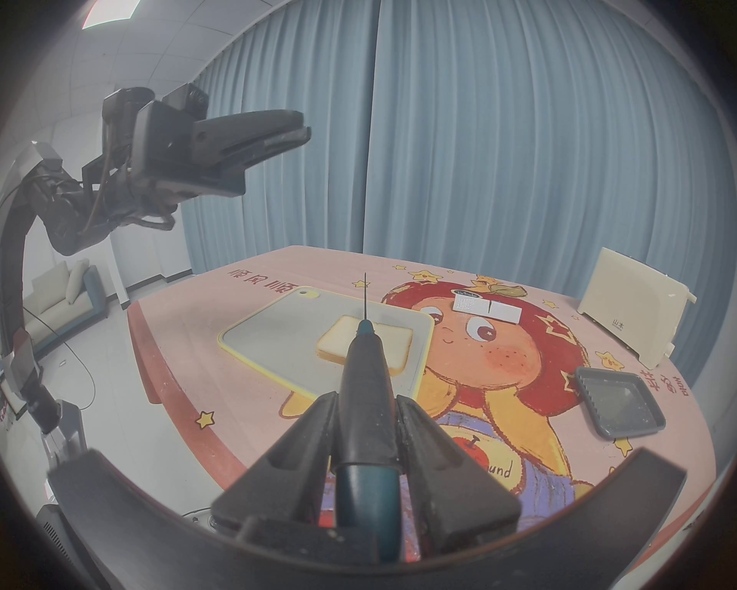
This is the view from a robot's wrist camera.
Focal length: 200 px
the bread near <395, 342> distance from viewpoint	22.8 cm
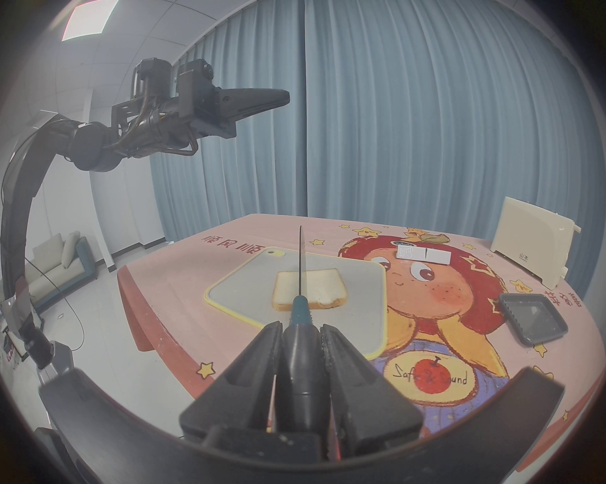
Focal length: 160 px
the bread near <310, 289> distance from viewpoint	22.2 cm
